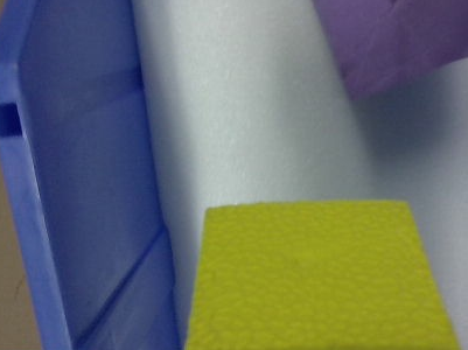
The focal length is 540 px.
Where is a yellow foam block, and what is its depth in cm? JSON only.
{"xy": [320, 321], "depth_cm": 11.8}
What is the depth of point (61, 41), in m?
0.192
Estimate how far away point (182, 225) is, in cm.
28.6
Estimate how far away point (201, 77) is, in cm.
26.8
